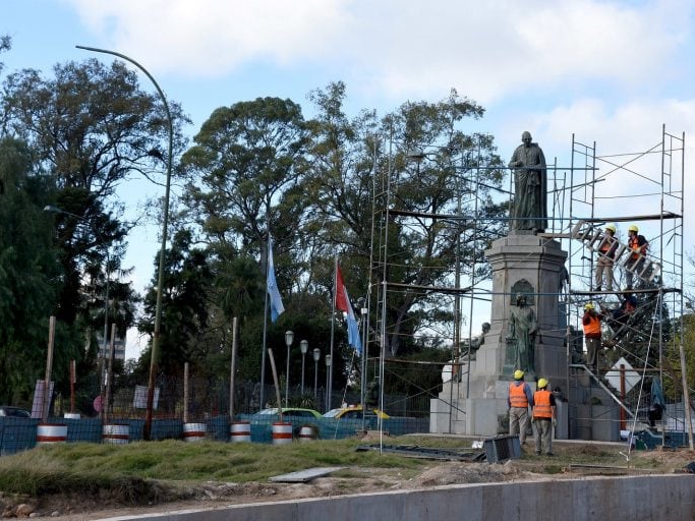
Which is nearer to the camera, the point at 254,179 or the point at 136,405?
the point at 136,405

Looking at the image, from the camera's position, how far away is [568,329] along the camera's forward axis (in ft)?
86.4

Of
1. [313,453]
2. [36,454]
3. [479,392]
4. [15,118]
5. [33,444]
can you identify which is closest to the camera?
[36,454]

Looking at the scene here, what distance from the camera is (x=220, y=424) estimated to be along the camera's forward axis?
89.0 ft

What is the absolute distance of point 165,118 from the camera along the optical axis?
5949 centimetres

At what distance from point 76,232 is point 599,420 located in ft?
121

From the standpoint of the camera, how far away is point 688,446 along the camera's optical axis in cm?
2334

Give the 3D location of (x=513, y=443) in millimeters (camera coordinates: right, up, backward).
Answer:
(2662, -2931, -17806)

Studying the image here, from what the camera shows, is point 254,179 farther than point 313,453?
Yes

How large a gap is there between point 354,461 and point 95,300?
44.3 meters

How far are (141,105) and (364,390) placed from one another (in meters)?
33.5

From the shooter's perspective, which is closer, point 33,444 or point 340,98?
point 33,444

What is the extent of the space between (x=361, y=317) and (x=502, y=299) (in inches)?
1058

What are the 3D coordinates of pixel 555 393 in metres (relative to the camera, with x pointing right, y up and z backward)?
(4.70, -3.01, -25.13)

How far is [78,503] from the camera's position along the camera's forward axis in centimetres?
1032

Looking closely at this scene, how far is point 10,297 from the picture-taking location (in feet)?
133

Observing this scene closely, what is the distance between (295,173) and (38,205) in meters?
19.2

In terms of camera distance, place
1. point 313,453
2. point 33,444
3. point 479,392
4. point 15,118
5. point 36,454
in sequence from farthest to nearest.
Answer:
point 15,118 → point 479,392 → point 33,444 → point 313,453 → point 36,454

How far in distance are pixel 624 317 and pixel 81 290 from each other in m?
36.4

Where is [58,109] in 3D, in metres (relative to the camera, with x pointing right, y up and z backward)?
(-14.52, 7.59, -55.94)

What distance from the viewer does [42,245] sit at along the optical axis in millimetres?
44326

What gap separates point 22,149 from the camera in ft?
142

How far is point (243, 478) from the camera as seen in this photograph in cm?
1378
